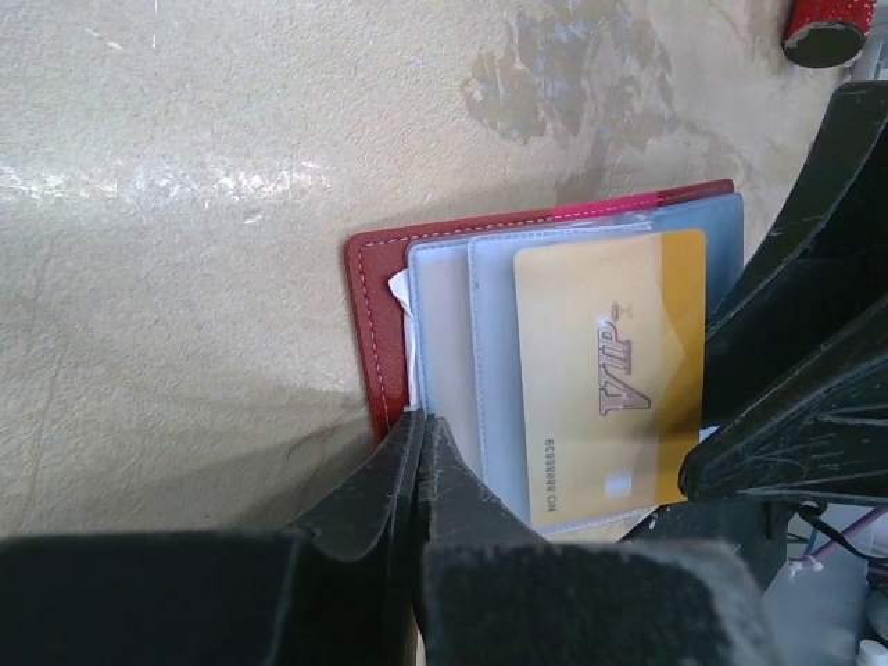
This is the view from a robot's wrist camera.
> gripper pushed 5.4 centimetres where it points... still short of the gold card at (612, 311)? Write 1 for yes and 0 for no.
0
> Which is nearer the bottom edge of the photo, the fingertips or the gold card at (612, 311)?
The fingertips are nearer the bottom of the photo than the gold card at (612, 311).
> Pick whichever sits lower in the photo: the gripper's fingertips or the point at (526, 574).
In the photo, the point at (526, 574) appears lower than the gripper's fingertips.
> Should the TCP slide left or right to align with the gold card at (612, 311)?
With the gripper as reference, the gold card at (612, 311) sits to the right.
